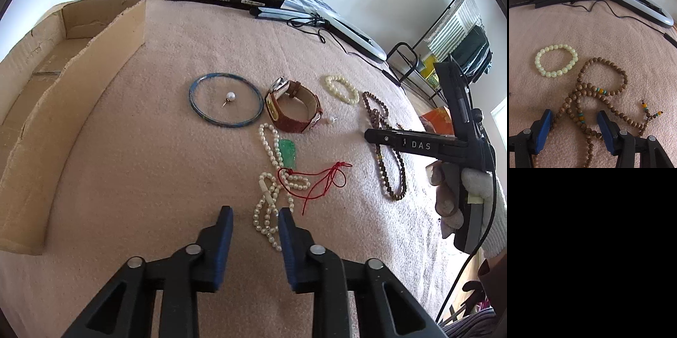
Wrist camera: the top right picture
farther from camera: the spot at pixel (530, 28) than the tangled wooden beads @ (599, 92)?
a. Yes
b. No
a
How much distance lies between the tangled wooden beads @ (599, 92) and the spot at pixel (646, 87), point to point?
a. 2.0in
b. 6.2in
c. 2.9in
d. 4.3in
c
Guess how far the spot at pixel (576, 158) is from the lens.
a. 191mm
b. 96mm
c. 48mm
b
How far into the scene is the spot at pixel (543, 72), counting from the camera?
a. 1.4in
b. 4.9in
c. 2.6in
b
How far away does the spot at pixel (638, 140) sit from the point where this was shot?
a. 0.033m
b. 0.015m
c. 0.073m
c
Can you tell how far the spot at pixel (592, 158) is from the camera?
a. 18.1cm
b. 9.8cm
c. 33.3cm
b
